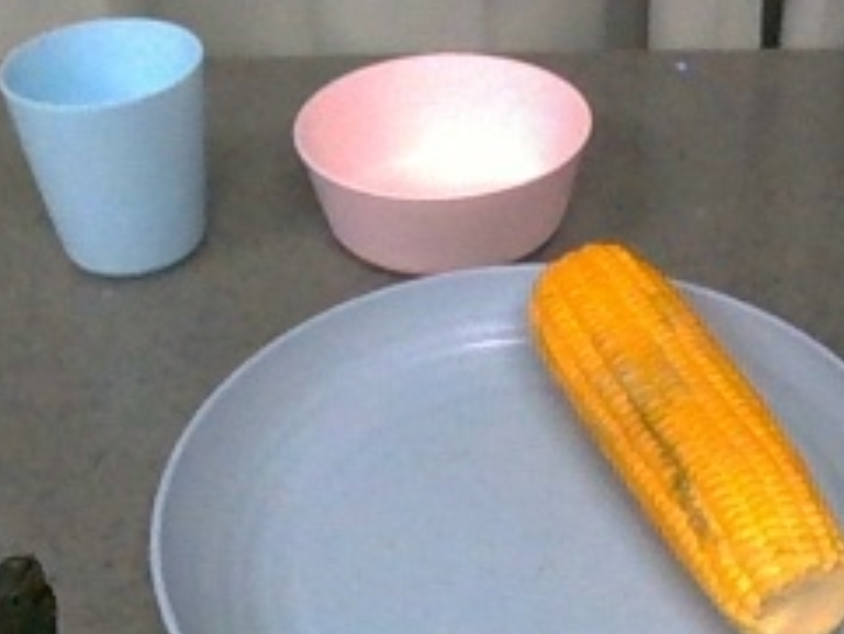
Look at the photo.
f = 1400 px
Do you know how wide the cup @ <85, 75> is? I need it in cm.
Best guess: 6.4 centimeters.
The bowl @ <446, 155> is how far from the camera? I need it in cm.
Roughly 60.9 centimeters.
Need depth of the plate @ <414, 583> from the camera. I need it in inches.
I'd say 16.2 inches.
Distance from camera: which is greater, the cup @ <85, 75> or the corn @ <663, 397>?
I think the cup.
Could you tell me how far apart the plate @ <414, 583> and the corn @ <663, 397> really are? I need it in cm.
roughly 9.1 centimeters
